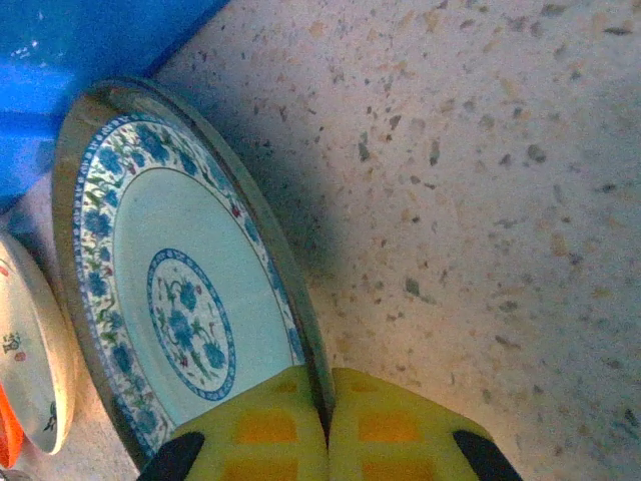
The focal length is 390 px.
Query: Is the gap between the camera and the point at (350, 156) smaller than 47 millimeters?
Result: no
Query: What distance is the point at (567, 124) from the camera at (mm)? Roughly is fine.
Result: ~62 millimeters
Query: Could you estimate how far the point at (105, 300) is from the camera (mm)? Roughly is fine.
Result: ~170 millimeters
Query: From where this photo was taken, how far away is the point at (611, 375) (mm)? Roughly is fine.
Result: ~64 millimeters
